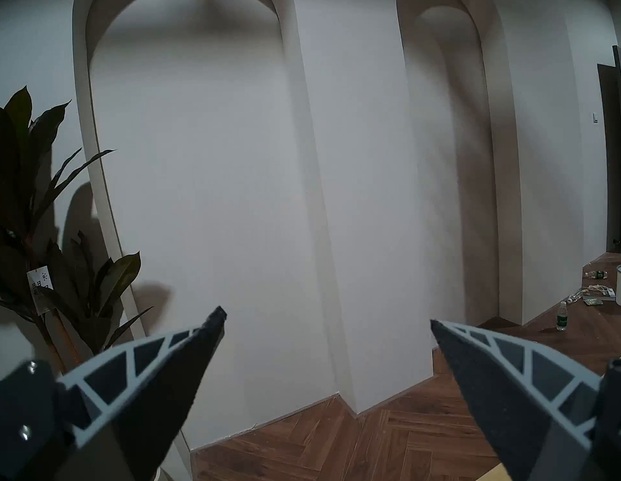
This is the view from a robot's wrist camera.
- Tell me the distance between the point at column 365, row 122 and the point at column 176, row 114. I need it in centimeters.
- ~77 cm.
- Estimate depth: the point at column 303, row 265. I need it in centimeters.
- ~150 cm.
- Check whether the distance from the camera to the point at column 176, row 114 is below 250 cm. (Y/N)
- Y.
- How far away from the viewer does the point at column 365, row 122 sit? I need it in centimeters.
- ~130 cm.
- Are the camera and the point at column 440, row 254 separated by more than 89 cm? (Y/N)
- Y.
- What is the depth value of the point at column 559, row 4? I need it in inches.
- ~69 in.
